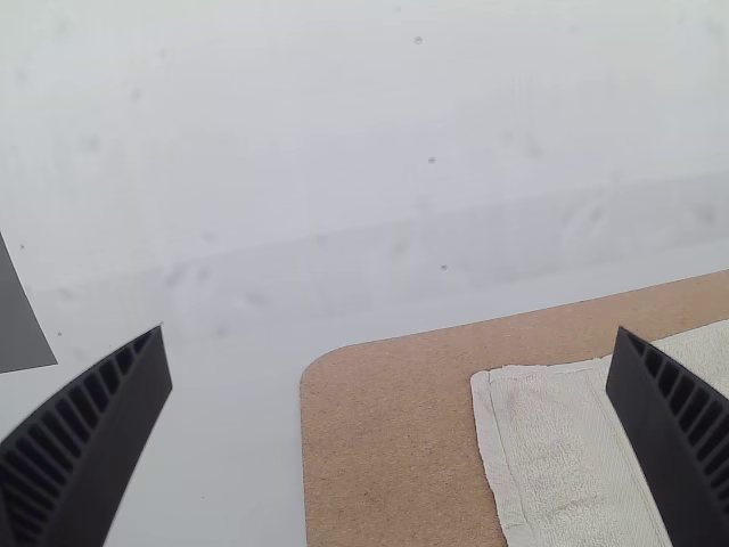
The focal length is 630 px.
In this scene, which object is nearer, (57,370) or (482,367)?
(482,367)

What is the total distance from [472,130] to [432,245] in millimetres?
154

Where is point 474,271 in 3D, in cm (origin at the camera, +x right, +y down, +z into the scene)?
(10.3, -1.7, 79.5)

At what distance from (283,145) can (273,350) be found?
0.940ft

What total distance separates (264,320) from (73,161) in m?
0.327

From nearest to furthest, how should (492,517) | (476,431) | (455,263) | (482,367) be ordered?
(492,517) < (476,431) < (482,367) < (455,263)

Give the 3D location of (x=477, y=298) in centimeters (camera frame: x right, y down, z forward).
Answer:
(6.6, 1.0, 49.0)

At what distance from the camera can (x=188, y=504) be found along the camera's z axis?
1.140 ft

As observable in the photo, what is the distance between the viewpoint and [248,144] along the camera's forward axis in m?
0.661

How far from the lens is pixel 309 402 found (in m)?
0.413

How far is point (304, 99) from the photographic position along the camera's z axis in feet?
2.104

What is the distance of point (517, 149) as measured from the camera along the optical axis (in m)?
0.706

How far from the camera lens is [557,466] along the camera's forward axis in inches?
13.29

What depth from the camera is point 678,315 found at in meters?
0.433

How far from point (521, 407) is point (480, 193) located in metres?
0.398

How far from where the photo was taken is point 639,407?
11.3cm

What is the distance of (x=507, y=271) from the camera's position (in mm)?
801

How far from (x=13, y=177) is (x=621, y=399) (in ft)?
2.434

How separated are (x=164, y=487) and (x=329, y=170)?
1.402ft

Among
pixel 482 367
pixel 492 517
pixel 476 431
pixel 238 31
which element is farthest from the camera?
pixel 238 31

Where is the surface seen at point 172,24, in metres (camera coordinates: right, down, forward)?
(-0.231, -0.273, 0.570)

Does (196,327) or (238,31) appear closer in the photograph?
(238,31)

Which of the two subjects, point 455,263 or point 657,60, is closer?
point 657,60
